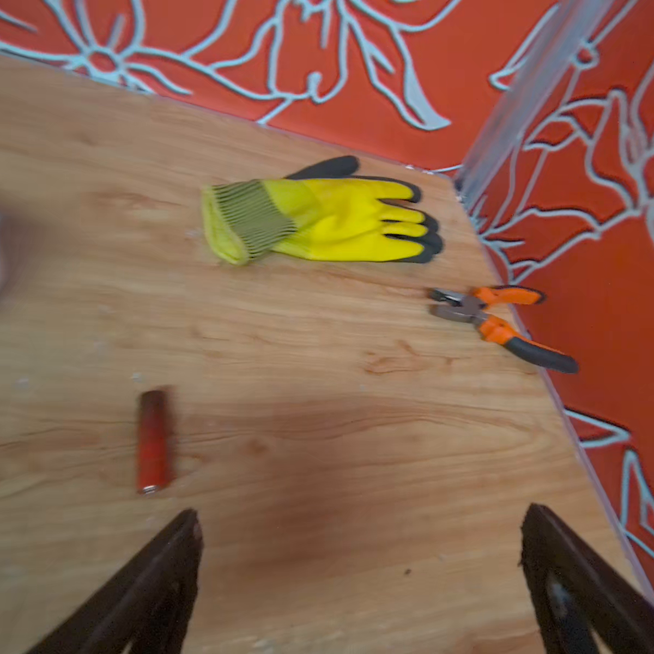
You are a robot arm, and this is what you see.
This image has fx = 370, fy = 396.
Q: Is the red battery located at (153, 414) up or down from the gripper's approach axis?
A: Down
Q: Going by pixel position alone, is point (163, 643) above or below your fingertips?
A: Below
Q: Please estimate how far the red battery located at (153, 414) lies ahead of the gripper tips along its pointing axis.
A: Approximately 0.092m
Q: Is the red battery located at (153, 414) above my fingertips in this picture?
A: Yes
